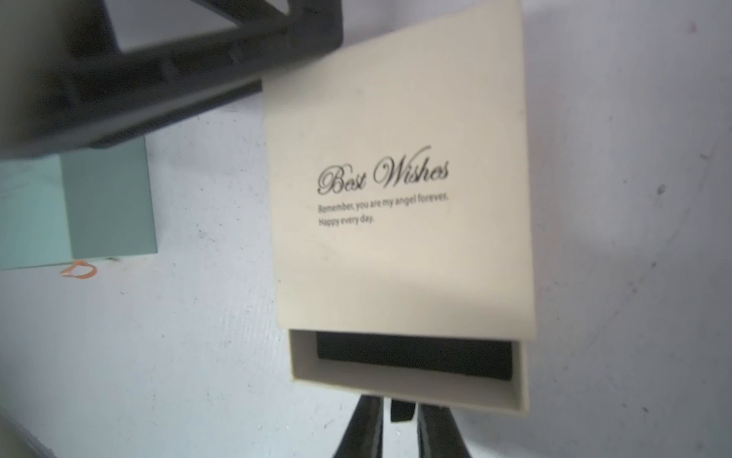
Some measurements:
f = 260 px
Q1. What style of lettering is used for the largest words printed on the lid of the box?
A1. The largest words are printed in a dark, ornate cursive script.

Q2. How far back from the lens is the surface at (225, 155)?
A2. 0.131 m

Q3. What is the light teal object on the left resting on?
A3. It is resting on the pale, speckled surface.

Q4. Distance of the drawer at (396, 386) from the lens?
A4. 0.080 m

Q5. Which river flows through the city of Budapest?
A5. The Danube

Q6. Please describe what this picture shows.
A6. A cream gift box with a partly open drawer rests on a pale, speckled surface, with a light teal object to the left, a dark frame-like object at the upper left and dark gripper fingers at the bottom edge.

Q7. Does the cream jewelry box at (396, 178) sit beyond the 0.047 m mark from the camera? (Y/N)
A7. Y

